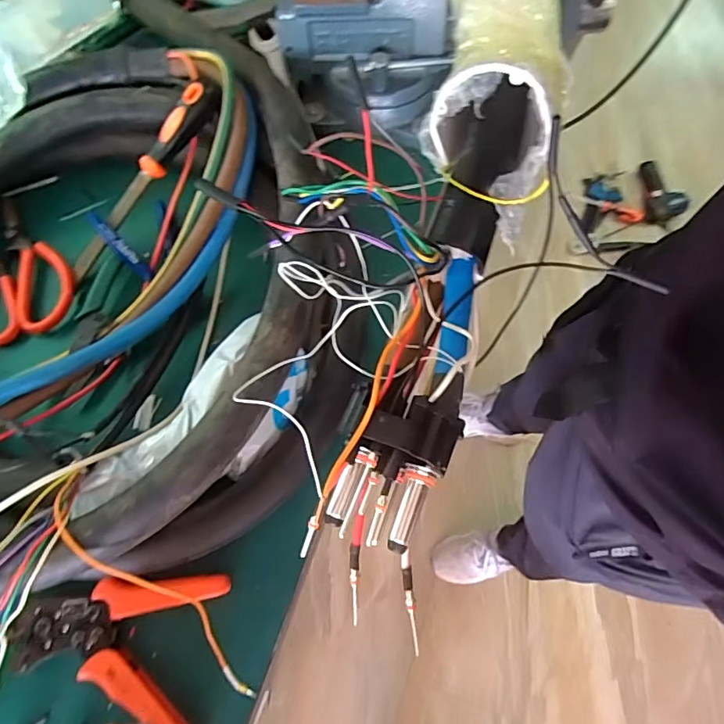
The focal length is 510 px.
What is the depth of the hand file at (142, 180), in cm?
51.9
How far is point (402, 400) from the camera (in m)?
0.259
